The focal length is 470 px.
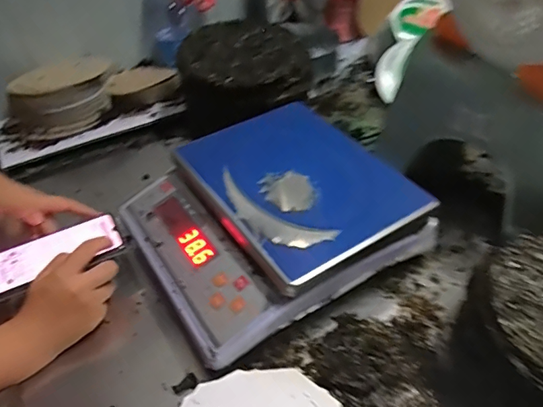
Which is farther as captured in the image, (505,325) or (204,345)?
(204,345)

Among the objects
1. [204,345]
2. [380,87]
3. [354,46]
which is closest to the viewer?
[204,345]

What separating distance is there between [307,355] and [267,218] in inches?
6.28

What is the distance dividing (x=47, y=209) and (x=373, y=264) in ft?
1.369

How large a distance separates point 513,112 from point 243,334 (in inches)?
15.58

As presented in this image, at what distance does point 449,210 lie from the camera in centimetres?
65.9

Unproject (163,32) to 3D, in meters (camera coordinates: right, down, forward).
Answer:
(-0.209, -0.329, 0.920)

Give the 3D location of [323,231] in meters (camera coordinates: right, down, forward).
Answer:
(0.058, 0.031, 0.515)

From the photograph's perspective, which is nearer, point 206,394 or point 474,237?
point 206,394

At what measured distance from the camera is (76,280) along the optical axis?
0.519 metres

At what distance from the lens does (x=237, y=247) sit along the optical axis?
53.8cm

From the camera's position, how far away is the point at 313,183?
0.572 m

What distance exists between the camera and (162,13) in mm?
893

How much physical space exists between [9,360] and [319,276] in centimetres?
34.2

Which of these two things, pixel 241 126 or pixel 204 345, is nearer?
pixel 204 345

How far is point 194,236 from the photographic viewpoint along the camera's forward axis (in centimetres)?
56.9

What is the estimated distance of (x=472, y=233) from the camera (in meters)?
0.633

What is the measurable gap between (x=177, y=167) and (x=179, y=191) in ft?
0.124

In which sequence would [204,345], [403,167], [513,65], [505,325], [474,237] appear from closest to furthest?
1. [505,325]
2. [204,345]
3. [513,65]
4. [474,237]
5. [403,167]

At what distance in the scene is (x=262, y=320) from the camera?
47.4 centimetres

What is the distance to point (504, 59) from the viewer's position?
0.543m

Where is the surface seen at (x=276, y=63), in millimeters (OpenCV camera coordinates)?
(8, -214, 727)

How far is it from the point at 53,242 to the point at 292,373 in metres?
0.347
